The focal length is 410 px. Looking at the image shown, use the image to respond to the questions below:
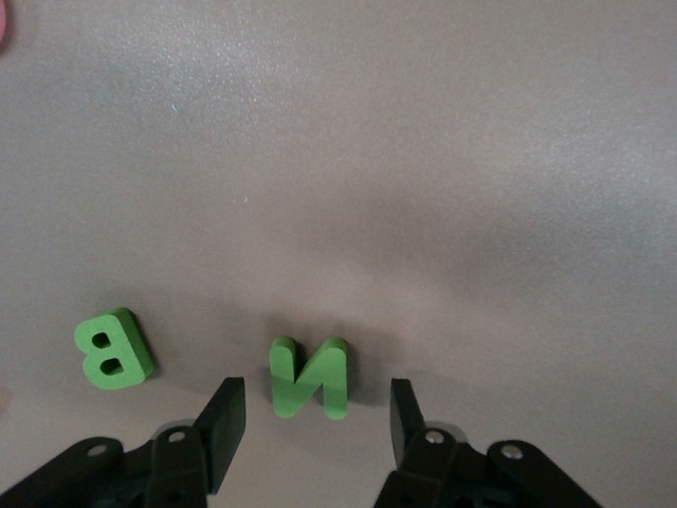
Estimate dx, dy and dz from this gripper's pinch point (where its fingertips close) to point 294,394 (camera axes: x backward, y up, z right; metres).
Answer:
(0.004, 0.009, -0.008)

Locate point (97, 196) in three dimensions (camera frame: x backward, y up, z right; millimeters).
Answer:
(-155, 24, -93)

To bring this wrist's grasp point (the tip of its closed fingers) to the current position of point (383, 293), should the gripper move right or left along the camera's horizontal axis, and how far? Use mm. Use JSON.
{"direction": "right", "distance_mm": 26}

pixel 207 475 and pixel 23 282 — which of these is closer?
pixel 207 475

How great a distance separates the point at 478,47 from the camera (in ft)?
0.434

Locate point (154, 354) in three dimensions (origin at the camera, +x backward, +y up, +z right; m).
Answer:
(-0.171, -0.040, -0.078)

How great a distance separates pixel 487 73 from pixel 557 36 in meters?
0.024

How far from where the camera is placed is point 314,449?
177 mm

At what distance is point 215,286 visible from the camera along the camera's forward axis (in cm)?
16.1

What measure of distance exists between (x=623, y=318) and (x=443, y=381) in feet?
0.232

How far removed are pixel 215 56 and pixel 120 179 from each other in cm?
5.8

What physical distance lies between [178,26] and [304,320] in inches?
4.45

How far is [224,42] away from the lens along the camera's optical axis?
13.8cm

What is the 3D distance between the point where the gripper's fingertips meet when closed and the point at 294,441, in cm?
2.3

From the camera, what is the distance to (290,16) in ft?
0.441

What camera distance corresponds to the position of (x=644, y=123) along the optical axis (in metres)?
0.134

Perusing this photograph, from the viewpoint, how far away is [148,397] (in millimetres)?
177

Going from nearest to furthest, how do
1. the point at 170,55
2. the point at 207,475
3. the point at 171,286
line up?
the point at 207,475 → the point at 170,55 → the point at 171,286

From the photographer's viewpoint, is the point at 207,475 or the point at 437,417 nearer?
the point at 207,475

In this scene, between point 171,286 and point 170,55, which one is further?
point 171,286

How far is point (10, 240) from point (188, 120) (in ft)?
0.299

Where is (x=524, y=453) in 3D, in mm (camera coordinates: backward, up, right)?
(-104, -50, 47)

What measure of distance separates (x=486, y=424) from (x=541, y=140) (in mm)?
112

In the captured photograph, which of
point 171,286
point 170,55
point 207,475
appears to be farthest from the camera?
point 171,286

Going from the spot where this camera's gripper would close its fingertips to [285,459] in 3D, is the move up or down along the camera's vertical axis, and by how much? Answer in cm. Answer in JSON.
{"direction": "down", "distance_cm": 2.6}

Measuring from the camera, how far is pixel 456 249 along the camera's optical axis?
14.9 cm

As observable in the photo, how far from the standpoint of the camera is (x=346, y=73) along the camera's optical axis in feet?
0.451
